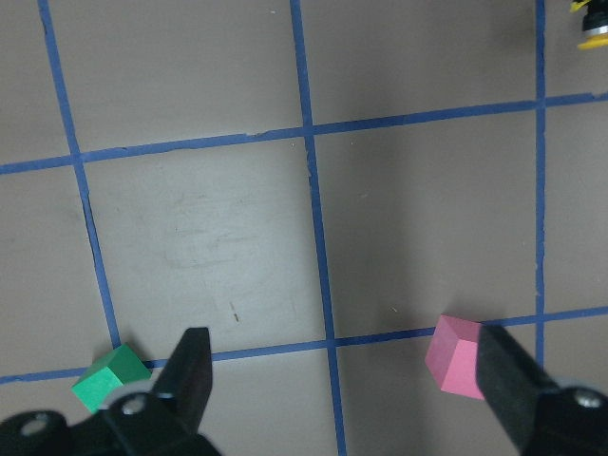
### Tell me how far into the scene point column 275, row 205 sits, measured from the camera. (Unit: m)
about 0.468m

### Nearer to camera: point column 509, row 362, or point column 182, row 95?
point column 509, row 362

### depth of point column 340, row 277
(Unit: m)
about 0.487m

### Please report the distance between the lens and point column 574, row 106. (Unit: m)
about 0.456m

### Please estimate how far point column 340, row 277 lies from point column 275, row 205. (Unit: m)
about 0.106m

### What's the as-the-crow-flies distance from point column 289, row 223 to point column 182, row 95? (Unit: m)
about 0.168m

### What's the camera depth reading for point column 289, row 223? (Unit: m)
about 0.473m

